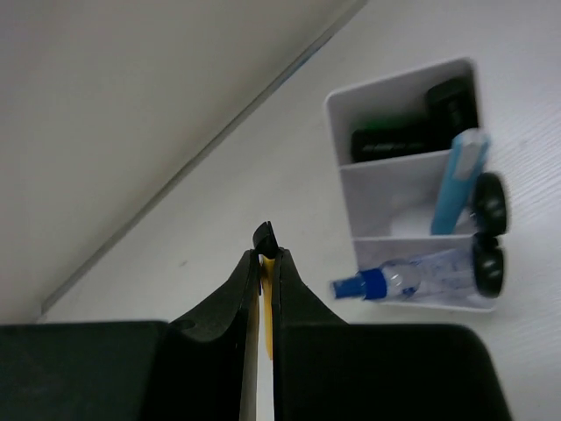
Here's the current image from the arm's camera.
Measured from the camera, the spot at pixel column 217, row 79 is 437 millimetres away.
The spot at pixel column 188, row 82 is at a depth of 424 millimetres.
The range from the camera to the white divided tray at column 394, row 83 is 217 millimetres.
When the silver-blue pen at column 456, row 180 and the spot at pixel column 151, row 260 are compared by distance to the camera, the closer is the silver-blue pen at column 456, row 180.
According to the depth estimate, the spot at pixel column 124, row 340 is 33 millimetres from the camera.
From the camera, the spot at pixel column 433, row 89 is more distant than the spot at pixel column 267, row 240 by 69 millimetres.
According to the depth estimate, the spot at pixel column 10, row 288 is 665 millimetres from the camera.
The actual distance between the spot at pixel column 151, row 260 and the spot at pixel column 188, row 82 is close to 282 millimetres.
